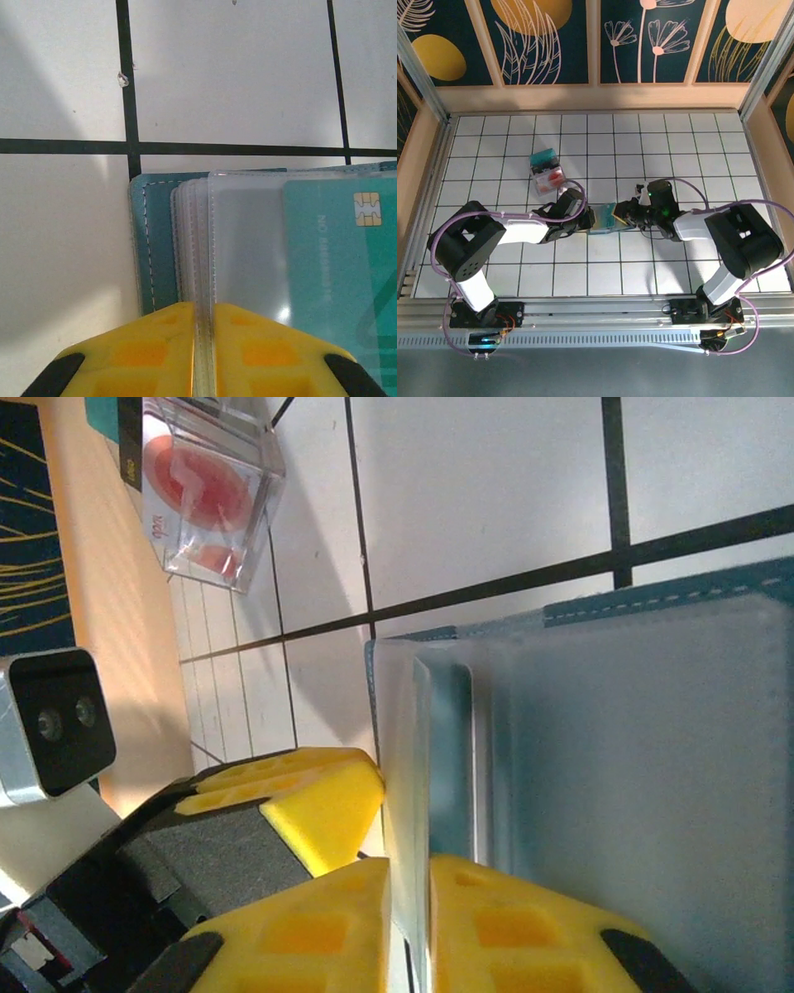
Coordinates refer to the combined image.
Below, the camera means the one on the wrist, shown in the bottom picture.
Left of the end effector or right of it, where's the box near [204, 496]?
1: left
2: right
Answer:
1
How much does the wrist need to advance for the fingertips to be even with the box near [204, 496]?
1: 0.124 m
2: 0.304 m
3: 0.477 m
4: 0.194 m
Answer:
4
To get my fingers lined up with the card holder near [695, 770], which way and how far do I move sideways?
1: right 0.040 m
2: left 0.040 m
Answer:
1
